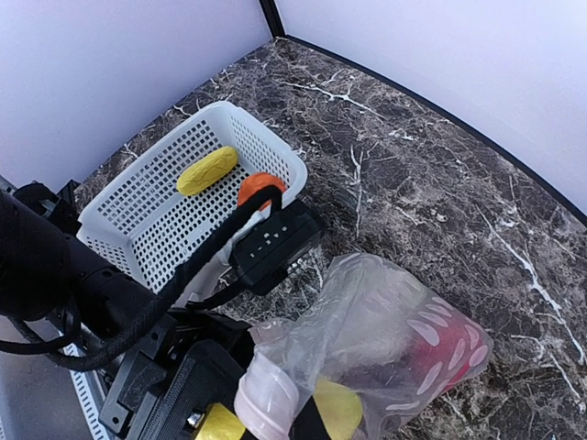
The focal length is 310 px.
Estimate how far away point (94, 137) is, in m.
0.701
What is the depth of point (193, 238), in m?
0.504
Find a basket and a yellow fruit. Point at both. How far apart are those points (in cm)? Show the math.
Basket: at (141, 225), depth ≈ 54.3 cm
Yellow fruit: at (211, 169), depth ≈ 51.6 cm
Offset in the image plane ≈ 17.1 cm
Depth offset = 54.3 - 51.6 = 2.7 cm
Total distance = √(offset in the image plane² + depth offset²) = √(17.1² + 2.7²) = 17.3 cm
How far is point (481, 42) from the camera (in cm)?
35.2
